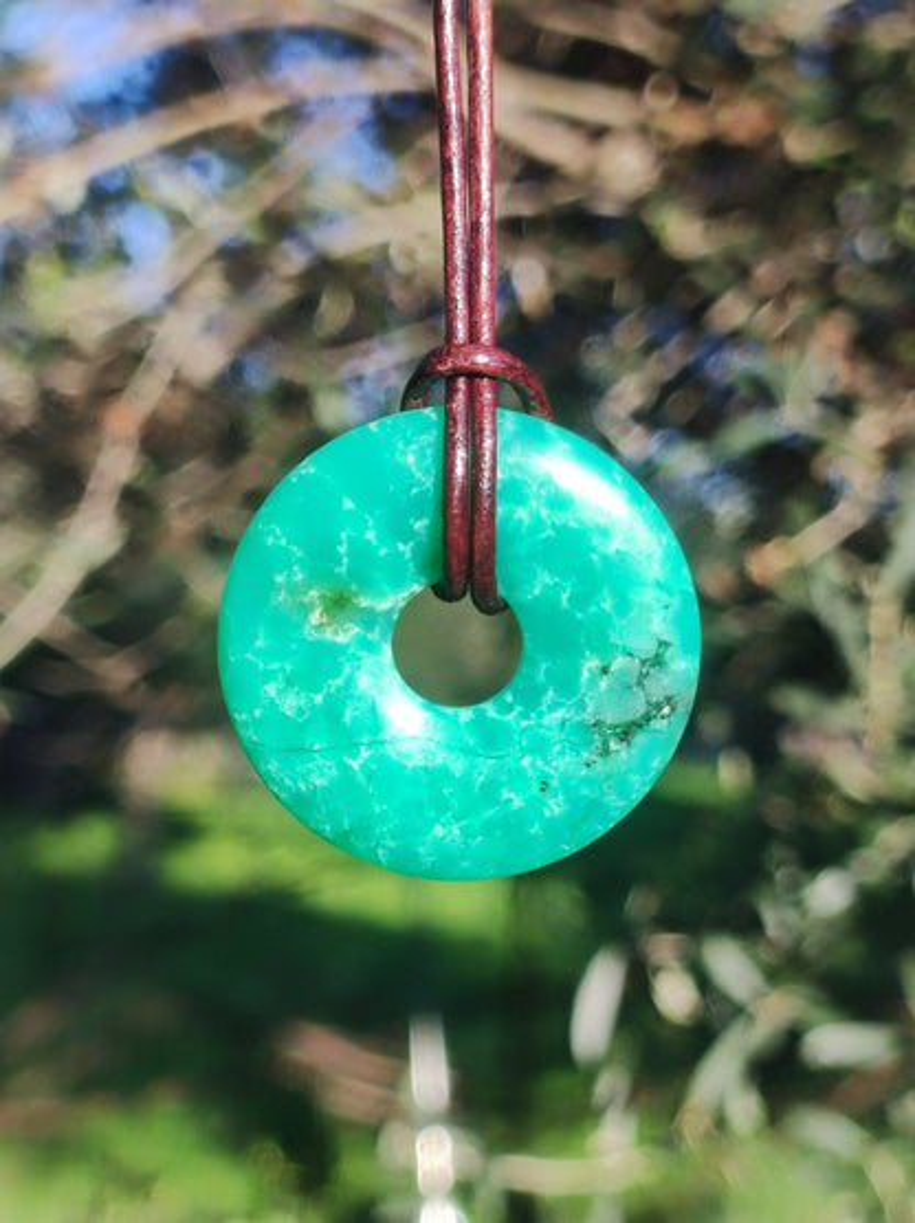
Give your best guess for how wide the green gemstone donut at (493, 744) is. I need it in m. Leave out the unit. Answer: 0.035
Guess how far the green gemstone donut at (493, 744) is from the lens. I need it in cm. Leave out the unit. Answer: 15.2
